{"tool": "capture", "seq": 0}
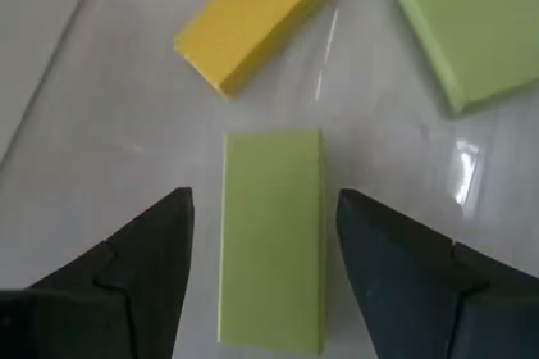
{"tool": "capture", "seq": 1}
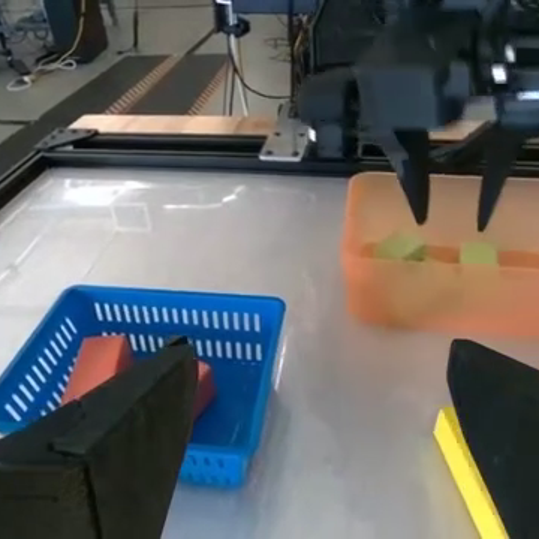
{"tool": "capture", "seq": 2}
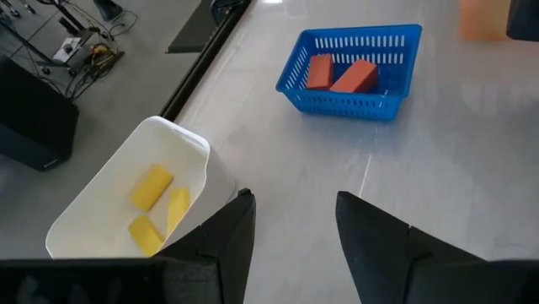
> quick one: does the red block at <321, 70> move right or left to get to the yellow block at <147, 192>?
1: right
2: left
2: left
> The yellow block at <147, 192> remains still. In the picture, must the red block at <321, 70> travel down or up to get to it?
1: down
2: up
1: down
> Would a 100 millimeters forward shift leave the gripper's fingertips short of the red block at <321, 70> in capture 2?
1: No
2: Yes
2: Yes
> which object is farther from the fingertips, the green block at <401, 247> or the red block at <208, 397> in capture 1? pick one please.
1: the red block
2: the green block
2: the green block
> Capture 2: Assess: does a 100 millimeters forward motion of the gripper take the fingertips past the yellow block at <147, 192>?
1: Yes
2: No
2: No
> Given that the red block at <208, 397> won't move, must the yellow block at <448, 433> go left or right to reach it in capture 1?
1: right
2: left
2: left
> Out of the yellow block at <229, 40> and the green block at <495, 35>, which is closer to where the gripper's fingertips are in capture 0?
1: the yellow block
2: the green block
1: the yellow block
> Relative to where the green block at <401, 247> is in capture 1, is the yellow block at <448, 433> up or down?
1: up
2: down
2: down
